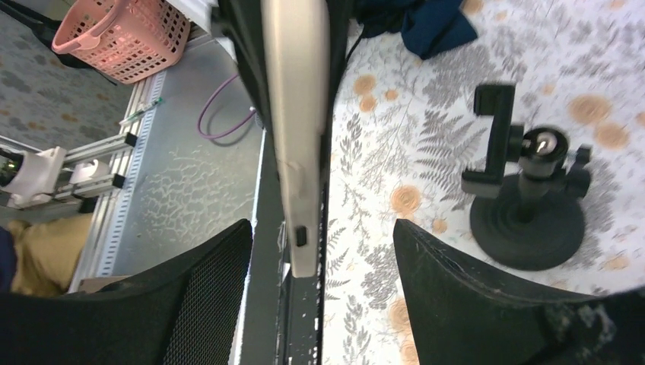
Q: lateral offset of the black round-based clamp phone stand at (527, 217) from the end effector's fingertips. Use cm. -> Something like 21.6 centimetres to the right.
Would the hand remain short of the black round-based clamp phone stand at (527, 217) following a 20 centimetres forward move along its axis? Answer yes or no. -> no
